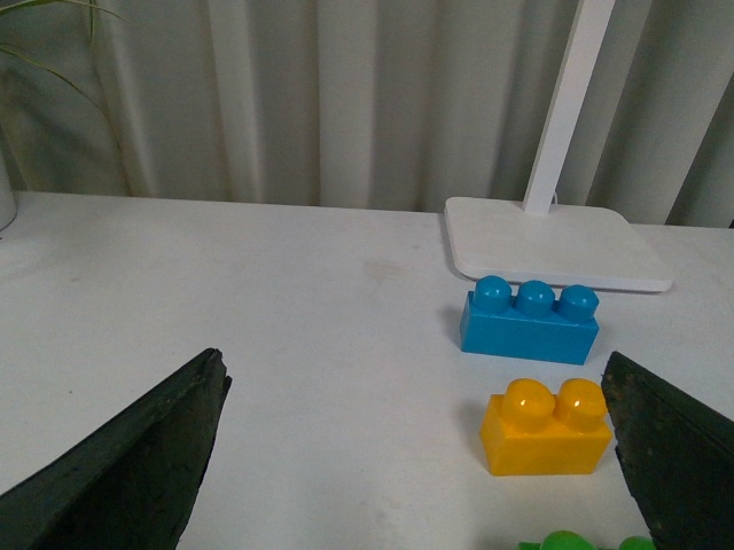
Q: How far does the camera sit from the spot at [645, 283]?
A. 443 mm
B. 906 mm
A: A
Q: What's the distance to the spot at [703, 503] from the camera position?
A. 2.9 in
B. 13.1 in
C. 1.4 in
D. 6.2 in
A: A
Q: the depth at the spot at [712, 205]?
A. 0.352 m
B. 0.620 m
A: B
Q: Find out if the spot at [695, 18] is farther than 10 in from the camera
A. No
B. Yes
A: B
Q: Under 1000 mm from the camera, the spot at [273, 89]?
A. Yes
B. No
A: A
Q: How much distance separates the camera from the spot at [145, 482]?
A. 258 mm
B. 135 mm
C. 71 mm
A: C
